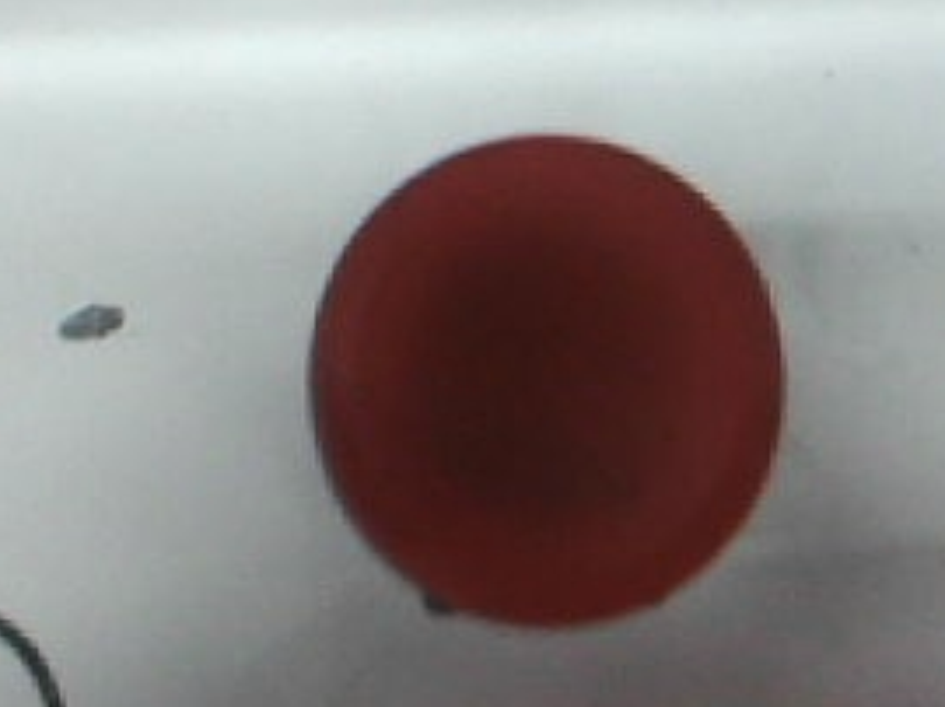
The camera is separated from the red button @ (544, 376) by 14.0 centimetres.
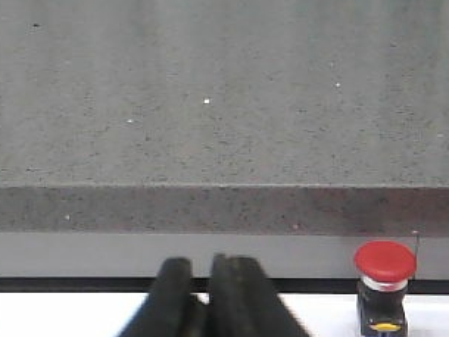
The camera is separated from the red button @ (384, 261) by 46.0 centimetres.
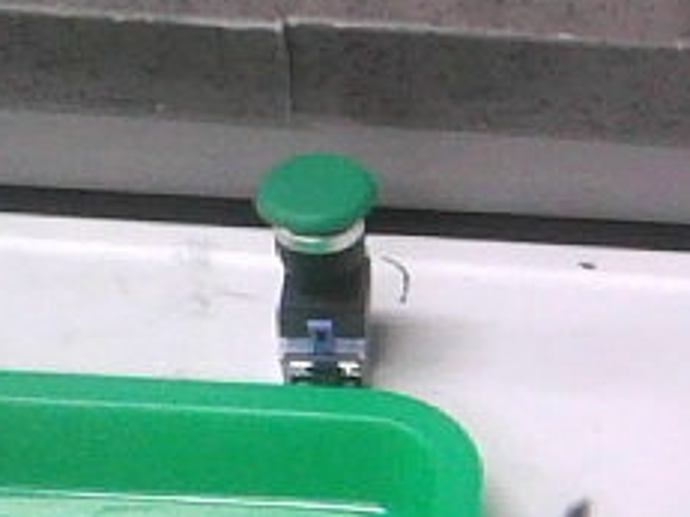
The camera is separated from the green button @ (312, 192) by 46.1 centimetres.
